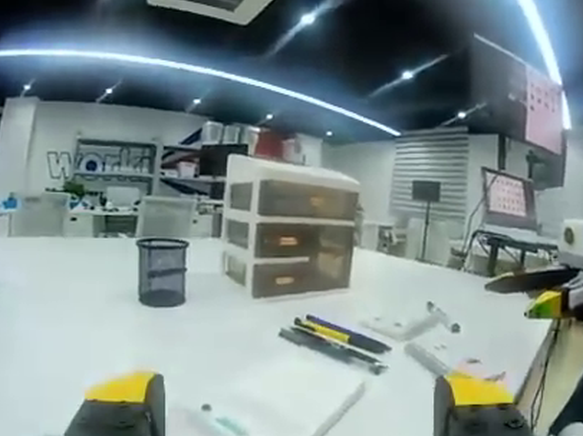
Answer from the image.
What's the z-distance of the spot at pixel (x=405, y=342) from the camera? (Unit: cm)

36.7 centimetres

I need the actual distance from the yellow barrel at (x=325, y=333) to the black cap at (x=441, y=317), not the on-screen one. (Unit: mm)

213 millimetres

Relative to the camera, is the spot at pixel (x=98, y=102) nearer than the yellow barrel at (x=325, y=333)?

No

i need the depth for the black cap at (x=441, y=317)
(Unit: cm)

44.2 centimetres

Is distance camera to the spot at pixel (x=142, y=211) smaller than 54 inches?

No

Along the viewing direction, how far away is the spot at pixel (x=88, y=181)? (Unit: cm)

421.1 centimetres

